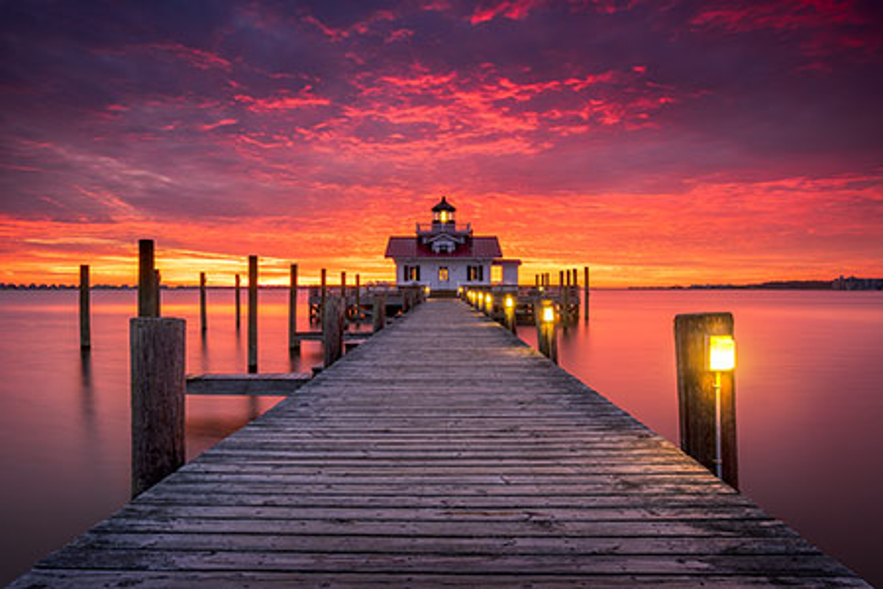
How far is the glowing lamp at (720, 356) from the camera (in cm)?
419.9
